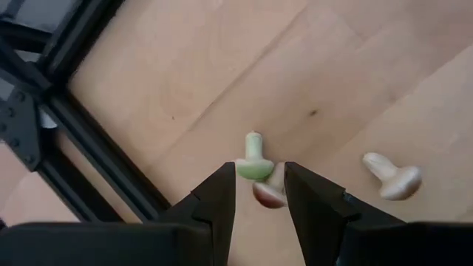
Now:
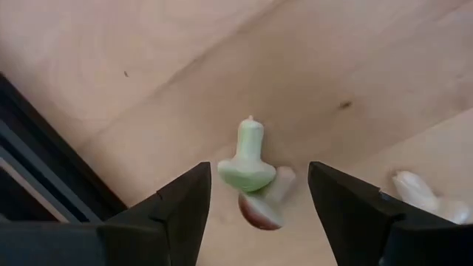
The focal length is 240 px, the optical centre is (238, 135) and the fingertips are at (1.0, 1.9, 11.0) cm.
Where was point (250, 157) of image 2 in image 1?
[254, 155]
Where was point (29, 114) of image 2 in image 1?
[118, 152]
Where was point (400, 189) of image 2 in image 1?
[369, 165]
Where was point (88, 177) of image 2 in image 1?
[151, 189]
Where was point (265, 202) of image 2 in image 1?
[269, 186]
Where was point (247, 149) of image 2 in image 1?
[253, 152]
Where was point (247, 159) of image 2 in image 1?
[252, 157]
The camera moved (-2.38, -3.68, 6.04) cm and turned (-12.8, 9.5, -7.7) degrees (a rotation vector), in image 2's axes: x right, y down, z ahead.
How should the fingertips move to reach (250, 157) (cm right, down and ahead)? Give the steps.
Match in image 1: (254, 155)
Lens distortion: small
With the camera's turn undone = (254, 155) rotated by (12.8, -9.5, 7.7) degrees = (215, 100)
Disparity in y = 100 − 157 = -57 px
Pixels from centre = 100 − 135 = -35 px
Depth = (focal length × move down − pixels from centre × move ahead) / disparity = (240 × (-3.68) − (-35) × 6.04) / (-57) = (-883.2 − (-211.4)) / (-57) = -671.8 / (-57) = 11.8 cm
Right of the camera = (x − centre x) × depth / focal length = (250 − 238) × 11.8 / 240 = 0.6 cm
Down from the camera = (y − centre y) × depth / focal length = (157 − 135) × 11.8 / 240 = 1.1 cm
Offset = (right, down, depth) − fingertips = (0.6, 1.1, 11.8) − (1.0, 1.9, 11.0) = (-0.4, -0.8, 0.8) cm
Between the fingers? maybe
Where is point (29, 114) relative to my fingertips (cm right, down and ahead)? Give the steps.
Match in image 1: (118, 152)
Lens distortion: small
With the camera's turn undone = (118, 152) rotated by (12.8, -9.5, 7.7) degrees = (63, 76)
Disparity in y = 76 − 114 = -38 px
Pixels from centre = 76 − 135 = -59 px
Depth = (focal length × move down − pixels from centre × move ahead) / disparity = (240 × (-3.68) − (-59) × 6.04) / (-38) = (-883.2 − (-356.36)) / (-38) = -526.84 / (-38) = 13.9 cm
Right of the camera = (x − centre x) × depth / focal length = (29 − 238) × 13.9 / 240 = -12.1 cm
Down from the camera = (y − centre y) × depth / focal length = (114 − 135) × 13.9 / 240 = -1.2 cm
Offset = (right, down, depth) − fingertips = (-12.1, -1.2, 13.9) − (1.0, 1.9, 11.0) = (-13.1, -3.1, 2.9) cm
Between the fingers? no
